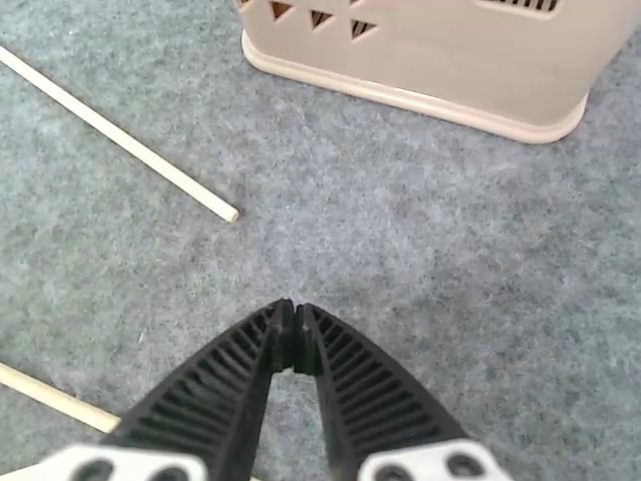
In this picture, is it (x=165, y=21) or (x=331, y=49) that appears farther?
(x=165, y=21)

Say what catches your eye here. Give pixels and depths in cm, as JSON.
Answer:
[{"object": "basket", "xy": [421, 55], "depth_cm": 16.0}]

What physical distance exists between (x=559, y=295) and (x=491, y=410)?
0.046 meters

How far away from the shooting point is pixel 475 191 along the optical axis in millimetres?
171

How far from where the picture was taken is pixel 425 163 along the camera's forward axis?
0.177m

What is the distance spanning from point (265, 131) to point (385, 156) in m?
0.051

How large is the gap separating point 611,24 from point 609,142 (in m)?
0.061

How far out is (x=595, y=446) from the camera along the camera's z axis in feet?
0.458

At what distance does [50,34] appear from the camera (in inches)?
8.62

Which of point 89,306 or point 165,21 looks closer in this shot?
point 89,306

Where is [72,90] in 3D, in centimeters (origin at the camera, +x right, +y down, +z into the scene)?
(-11.7, -6.8, 20.6)

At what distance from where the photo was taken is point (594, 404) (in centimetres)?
14.3

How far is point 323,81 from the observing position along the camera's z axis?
0.191 meters

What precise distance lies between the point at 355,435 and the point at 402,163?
0.394ft

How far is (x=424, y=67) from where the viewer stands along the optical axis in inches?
6.49

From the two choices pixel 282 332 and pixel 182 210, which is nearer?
pixel 282 332

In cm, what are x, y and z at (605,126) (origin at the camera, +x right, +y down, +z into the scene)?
(10.6, -4.4, 17.5)

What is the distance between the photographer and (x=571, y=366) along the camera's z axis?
14.8 centimetres
